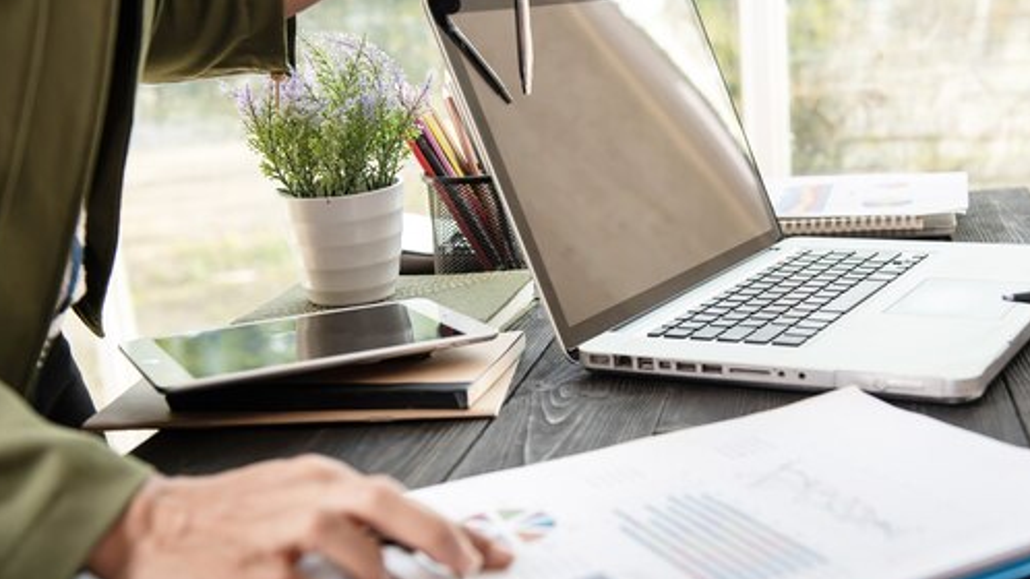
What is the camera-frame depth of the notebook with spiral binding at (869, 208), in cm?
144.3
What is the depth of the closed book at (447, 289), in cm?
121.4
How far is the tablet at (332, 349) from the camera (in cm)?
96.9
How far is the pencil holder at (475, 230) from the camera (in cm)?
133.7
